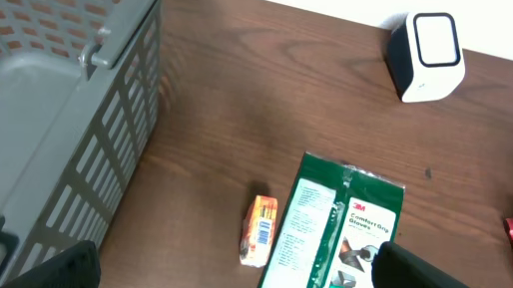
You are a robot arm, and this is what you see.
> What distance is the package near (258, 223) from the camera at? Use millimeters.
364
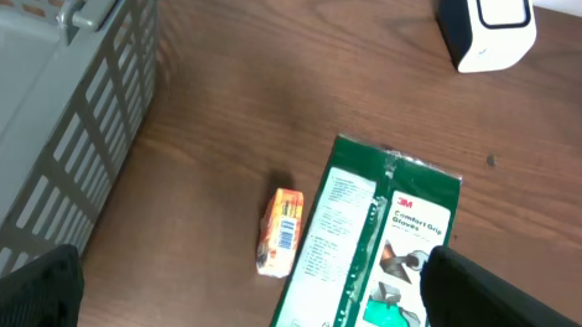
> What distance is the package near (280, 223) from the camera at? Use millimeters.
364
